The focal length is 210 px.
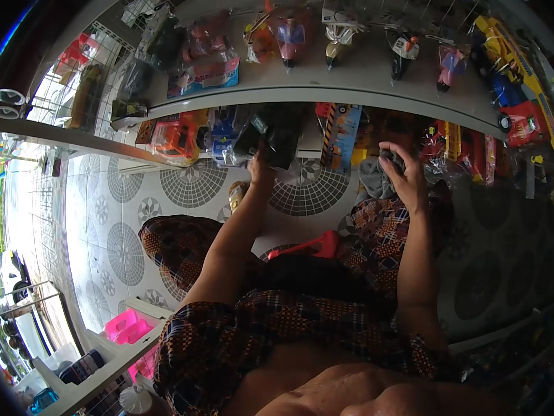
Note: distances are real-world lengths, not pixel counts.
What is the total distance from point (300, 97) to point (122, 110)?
0.493 meters

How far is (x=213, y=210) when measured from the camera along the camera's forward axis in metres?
0.868

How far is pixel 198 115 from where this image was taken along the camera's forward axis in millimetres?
632

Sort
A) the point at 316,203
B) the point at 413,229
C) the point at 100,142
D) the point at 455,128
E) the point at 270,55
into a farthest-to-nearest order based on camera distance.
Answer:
1. the point at 316,203
2. the point at 100,142
3. the point at 455,128
4. the point at 270,55
5. the point at 413,229

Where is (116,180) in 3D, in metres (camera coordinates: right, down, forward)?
(-0.927, -0.163, 0.972)

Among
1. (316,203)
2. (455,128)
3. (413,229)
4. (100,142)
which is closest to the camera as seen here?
(413,229)

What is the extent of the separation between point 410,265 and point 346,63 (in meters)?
0.404

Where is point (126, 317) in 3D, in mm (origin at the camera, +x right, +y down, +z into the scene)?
(-762, 536, 764)

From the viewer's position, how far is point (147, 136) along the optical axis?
0.543 meters

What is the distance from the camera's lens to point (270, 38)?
32.1 cm

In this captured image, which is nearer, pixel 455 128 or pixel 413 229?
pixel 413 229

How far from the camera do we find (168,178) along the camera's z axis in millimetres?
909

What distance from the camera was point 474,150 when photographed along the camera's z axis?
1.428ft

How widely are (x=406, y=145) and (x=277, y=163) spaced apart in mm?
436

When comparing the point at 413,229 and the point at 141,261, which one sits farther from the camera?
the point at 141,261

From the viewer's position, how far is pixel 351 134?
0.495 metres

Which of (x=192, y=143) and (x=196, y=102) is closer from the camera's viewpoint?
(x=196, y=102)

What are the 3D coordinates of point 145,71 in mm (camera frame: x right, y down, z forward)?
(-348, -357, 393)

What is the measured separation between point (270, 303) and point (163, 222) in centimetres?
33.2

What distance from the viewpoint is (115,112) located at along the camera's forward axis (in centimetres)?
41.4

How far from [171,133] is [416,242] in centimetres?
67.1

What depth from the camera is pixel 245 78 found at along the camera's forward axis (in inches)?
14.41

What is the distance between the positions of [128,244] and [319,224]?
1.009 m
